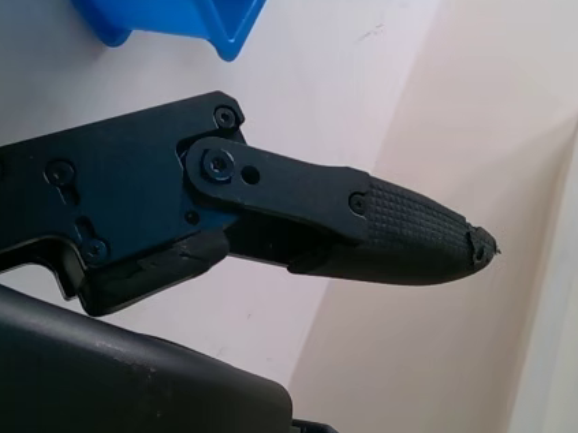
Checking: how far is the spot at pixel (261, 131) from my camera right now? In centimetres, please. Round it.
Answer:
41 centimetres or so.
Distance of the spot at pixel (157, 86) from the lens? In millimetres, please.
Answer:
The camera is 295 millimetres from the spot at pixel (157, 86).
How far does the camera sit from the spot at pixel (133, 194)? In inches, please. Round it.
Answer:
Around 3 inches.
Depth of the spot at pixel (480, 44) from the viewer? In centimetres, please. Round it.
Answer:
Approximately 93 centimetres.
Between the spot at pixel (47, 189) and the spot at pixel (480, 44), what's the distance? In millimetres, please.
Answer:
961 millimetres
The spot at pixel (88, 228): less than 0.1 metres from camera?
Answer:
Yes
